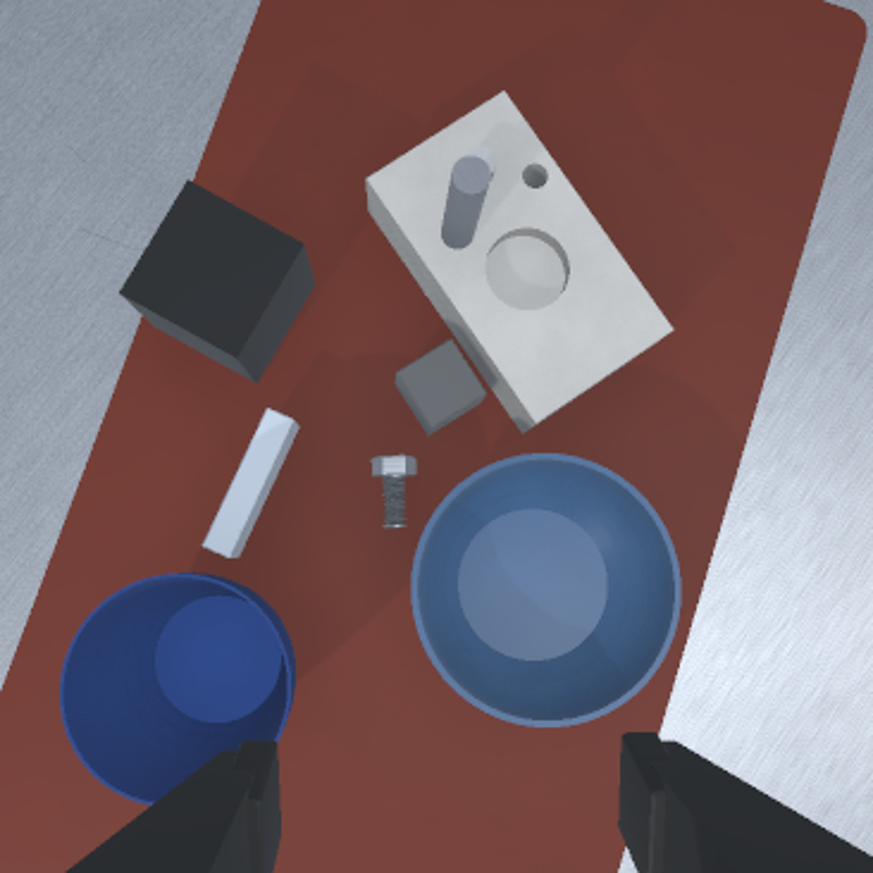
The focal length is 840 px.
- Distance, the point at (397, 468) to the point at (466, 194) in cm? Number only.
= 13.2
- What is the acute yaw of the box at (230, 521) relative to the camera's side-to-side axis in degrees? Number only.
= 66
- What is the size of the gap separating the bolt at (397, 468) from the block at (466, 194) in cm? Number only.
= 5.2
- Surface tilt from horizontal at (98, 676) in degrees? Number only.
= 84
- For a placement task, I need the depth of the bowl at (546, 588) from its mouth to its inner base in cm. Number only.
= 3.5
